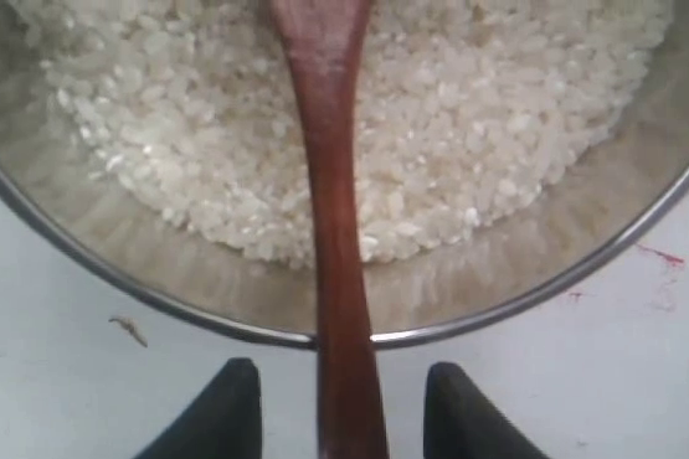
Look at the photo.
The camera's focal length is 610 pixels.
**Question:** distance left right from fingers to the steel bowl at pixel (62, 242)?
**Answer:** About 4.8 cm to the left, I think.

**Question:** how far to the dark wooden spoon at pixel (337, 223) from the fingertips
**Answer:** The fingertips are 4.2 cm from the dark wooden spoon at pixel (337, 223).

